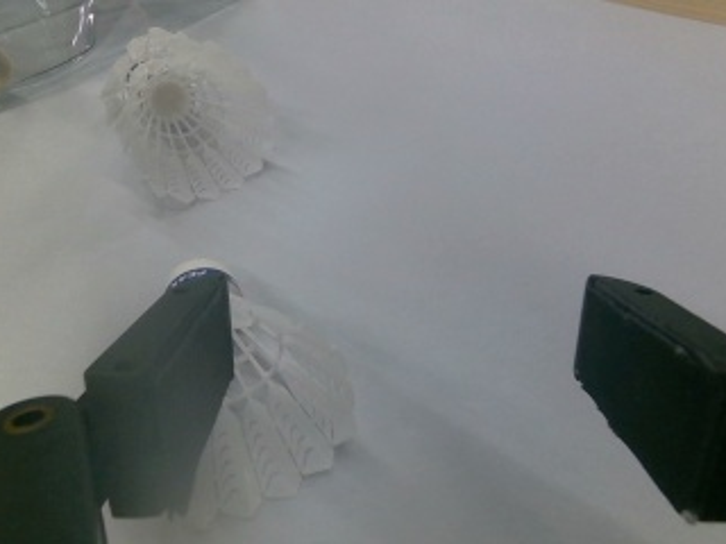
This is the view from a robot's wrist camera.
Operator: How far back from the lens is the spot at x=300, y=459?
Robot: 0.143 m
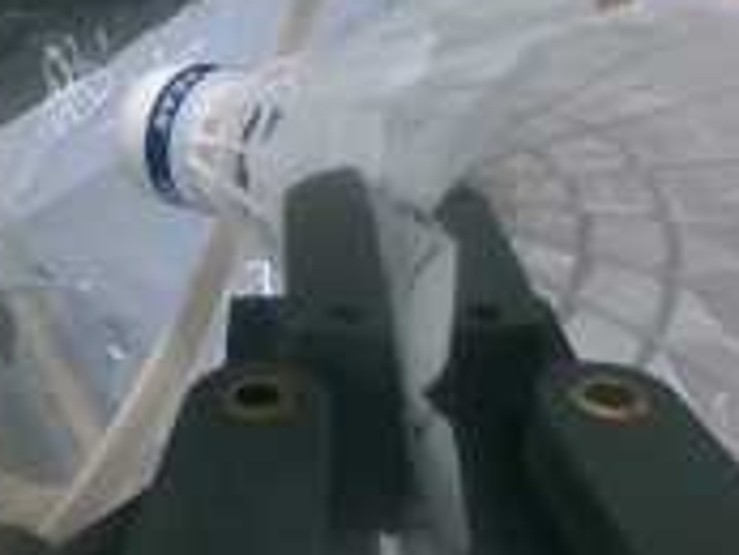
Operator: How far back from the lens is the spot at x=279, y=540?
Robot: 0.057 m
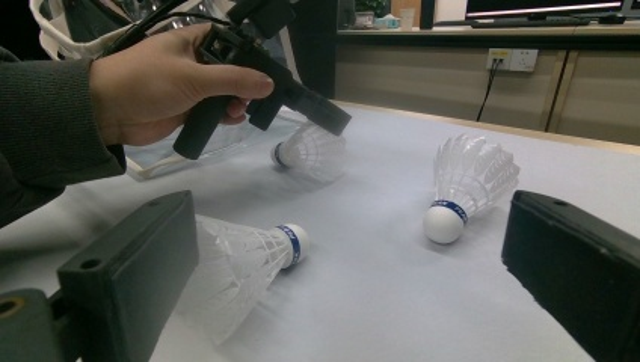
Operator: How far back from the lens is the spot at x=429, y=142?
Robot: 0.397 m
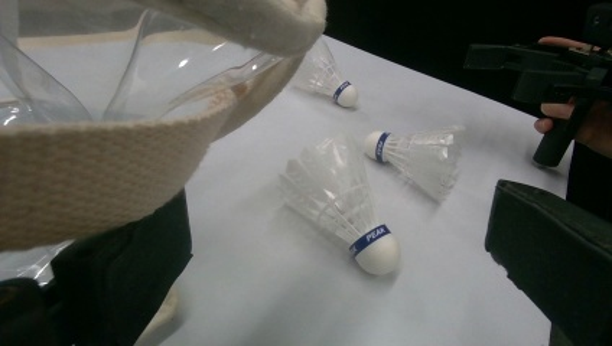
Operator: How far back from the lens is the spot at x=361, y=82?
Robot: 0.442 m
